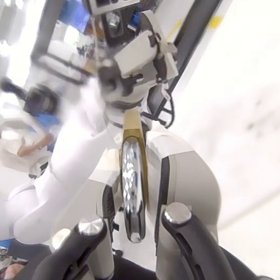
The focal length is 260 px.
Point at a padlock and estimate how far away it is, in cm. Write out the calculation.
Location: (131, 139)
Opposite edges: (120, 177), (147, 175)
Span in the image = √((147 - 120)² + (177 - 175)²) = 27 px
True span ≈ 1.2 cm
Depth = focal length · true span / span in the image = 260 · 1.2 / 27 = 11.6 cm
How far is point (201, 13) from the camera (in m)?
1.364
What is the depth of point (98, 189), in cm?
10.5
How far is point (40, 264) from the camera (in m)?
0.078
